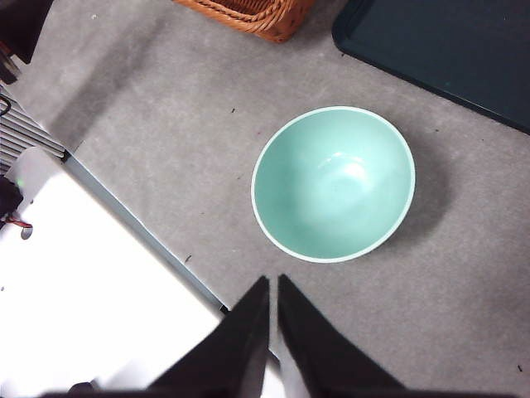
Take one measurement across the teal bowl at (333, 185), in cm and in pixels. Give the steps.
Physical size ≈ 11.4 cm
Edge pixels: (251, 184), (415, 184)
Size in the image = 415 − 251 = 164 px
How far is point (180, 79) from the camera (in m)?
0.43
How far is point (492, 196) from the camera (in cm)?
27.9
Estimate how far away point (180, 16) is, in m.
0.46
